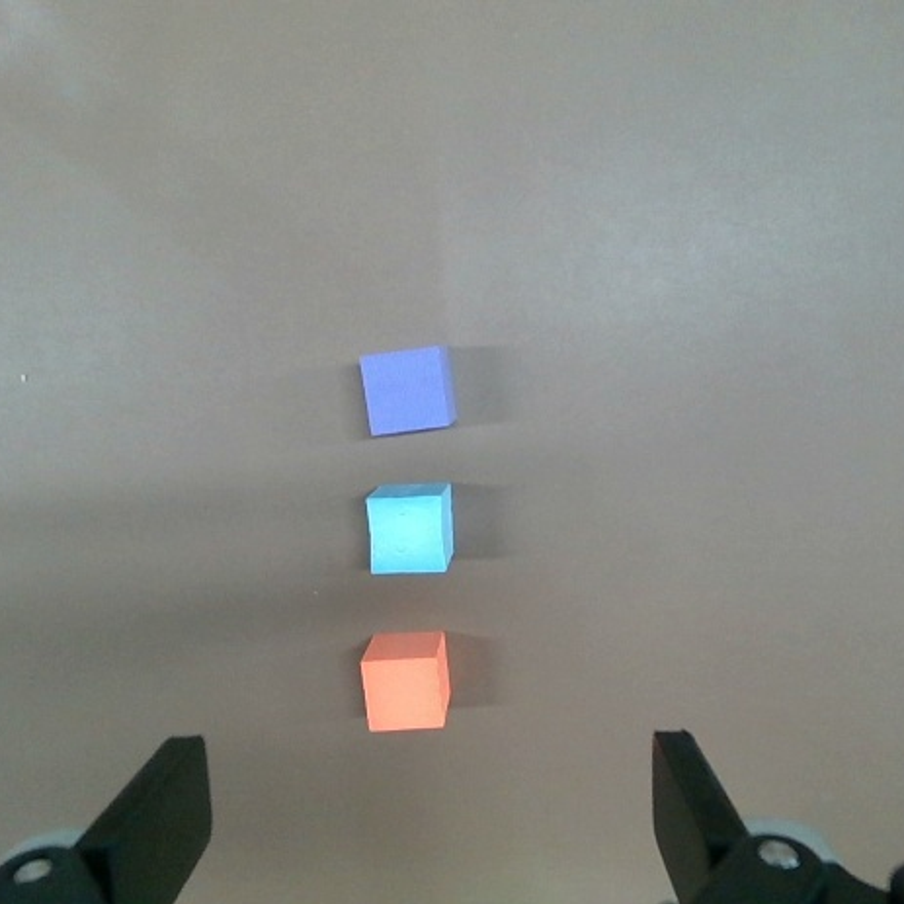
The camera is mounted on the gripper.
Query: Right or left: which way to slide the gripper toward the blue block at pixel 409,516?
A. right
B. left
Result: B
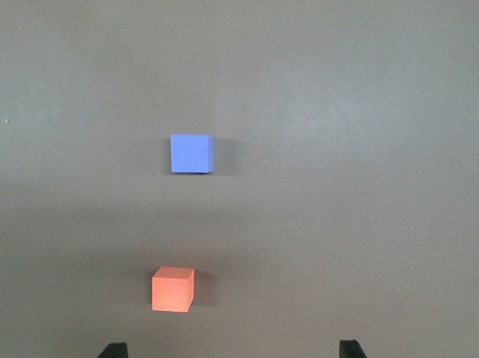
Query: Right or left: which way to slide the gripper toward the blue block?
A. left
B. right
Result: A
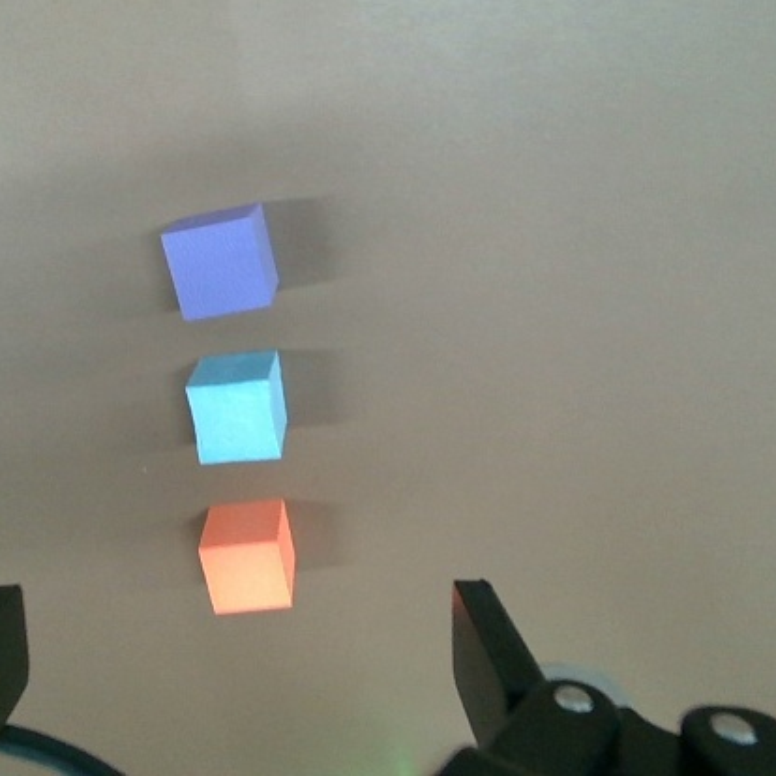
Query: Right or left: which way to slide the gripper toward the blue block at pixel 235,390?
A. left
B. right
Result: A
